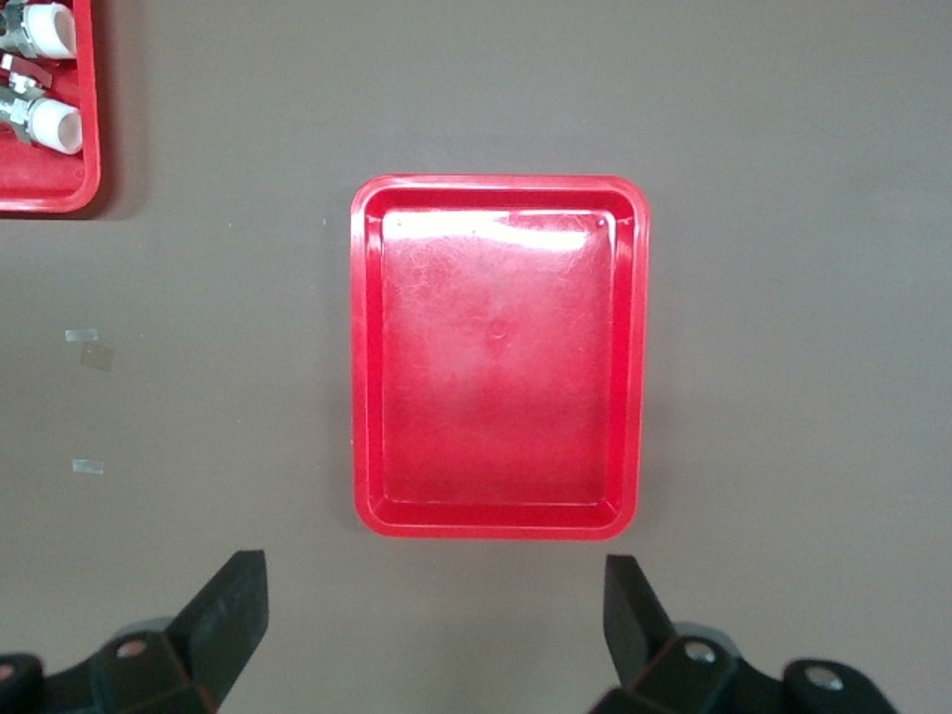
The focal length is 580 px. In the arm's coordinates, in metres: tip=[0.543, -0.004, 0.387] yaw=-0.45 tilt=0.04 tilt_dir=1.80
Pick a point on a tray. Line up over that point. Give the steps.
Tray: at (500, 286)
Spot straight below the gripper: (475, 387)
Offset right in the image ≈ 0.025 m
Offset up in the image ≈ 0.095 m
Image right, in the arm's axes = (cos(yaw), sin(yaw)) = (cos(-0.45), sin(-0.45)) = (0.900, -0.435)
Image up, in the arm's axes = (-sin(yaw), cos(yaw)) = (0.435, 0.900)
Move = offset right × image right + offset up × image up = 0.025 × (0.900, -0.435) + 0.095 × (0.435, 0.900) = (0.064, 0.075) m
Target = tip + move = (0.543, -0.004) + (0.064, 0.075) = (0.607, 0.071) m
Length of the move = √(0.064² + 0.075²) = 0.099 m
Lined up before moving (within 0.02 m)? 0.099 ≥ 0.02, so no
